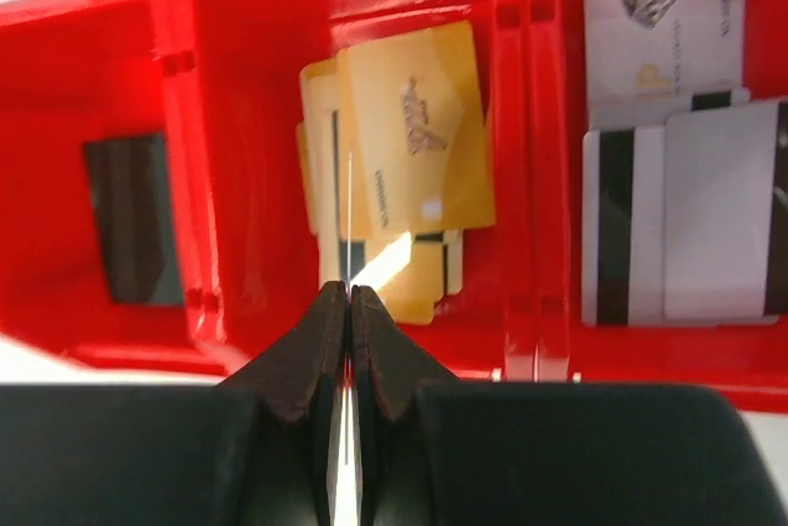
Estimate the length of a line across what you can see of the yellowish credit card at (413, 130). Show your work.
Physical size ≈ 8.3 cm
Edges: (403, 35), (424, 232)
Size in pixels = √((424 - 403)² + (232 - 35)²) = 198 px
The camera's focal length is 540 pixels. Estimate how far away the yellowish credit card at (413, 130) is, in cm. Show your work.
Depth = focal length × physical size / size in pixels = 540 × 8.3 / 198 = 22.6 cm
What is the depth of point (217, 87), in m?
0.194
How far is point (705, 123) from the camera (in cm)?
19.3
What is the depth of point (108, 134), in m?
0.284
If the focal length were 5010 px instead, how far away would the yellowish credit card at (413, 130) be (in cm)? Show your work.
Depth = focal length × physical size / size in pixels = 5010 × 8.3 / 198 = 210.0 cm
